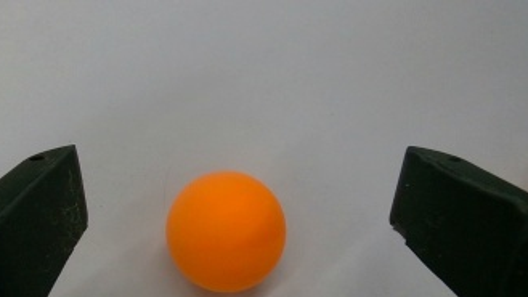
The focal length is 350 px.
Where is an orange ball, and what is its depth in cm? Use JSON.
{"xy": [225, 219], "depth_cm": 10.2}
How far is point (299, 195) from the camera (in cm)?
14.8
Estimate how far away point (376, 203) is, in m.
0.149
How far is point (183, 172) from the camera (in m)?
0.148
